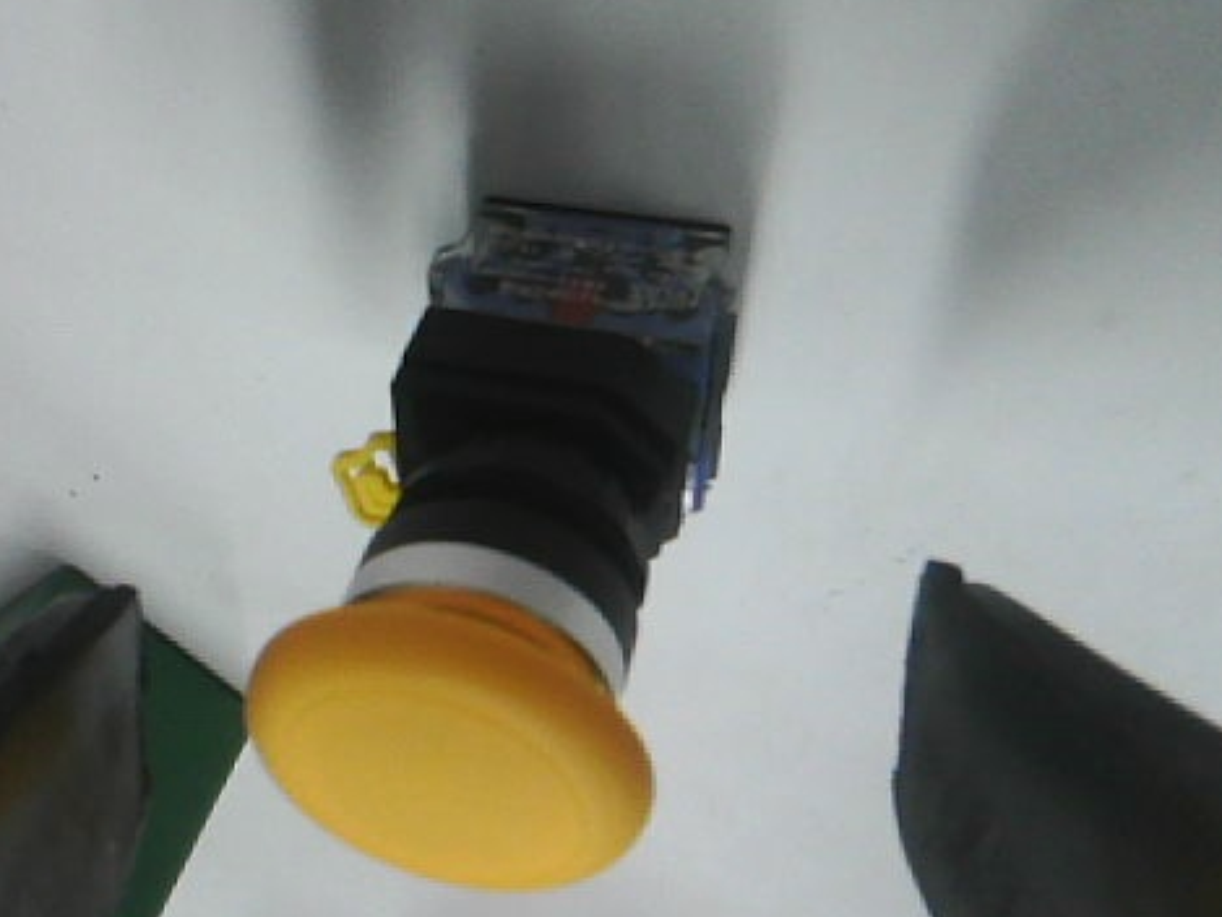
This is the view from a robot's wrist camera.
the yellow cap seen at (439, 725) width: 0.035 meters
